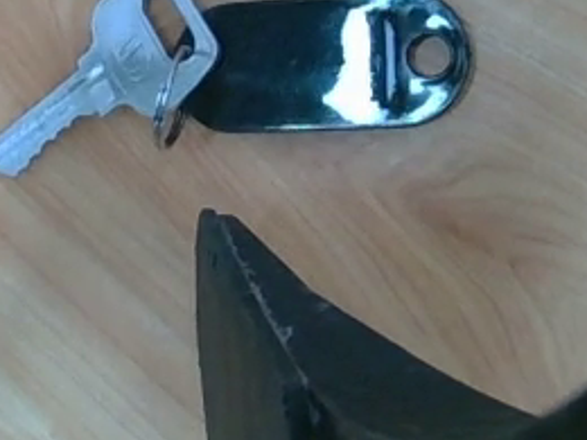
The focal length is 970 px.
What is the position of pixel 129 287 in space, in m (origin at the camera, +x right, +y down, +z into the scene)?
(-0.030, 0.012, 0.177)

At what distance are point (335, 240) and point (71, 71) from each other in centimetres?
5.7

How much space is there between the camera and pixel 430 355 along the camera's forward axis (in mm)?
164

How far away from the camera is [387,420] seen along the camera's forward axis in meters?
0.07

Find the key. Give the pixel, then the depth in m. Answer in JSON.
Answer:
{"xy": [109, 73], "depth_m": 0.170}

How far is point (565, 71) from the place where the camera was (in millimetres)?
153

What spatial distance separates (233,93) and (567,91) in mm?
51

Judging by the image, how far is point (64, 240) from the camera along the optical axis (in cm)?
17.9

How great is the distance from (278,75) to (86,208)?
44 mm

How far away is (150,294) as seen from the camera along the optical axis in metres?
0.18

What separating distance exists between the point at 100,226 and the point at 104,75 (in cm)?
2.8

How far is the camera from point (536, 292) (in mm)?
159

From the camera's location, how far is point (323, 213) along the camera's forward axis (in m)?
0.17

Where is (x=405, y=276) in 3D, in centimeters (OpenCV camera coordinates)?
(1.7, 0.9, 16.3)

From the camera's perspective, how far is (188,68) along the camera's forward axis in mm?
165

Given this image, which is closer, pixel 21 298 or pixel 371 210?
pixel 371 210
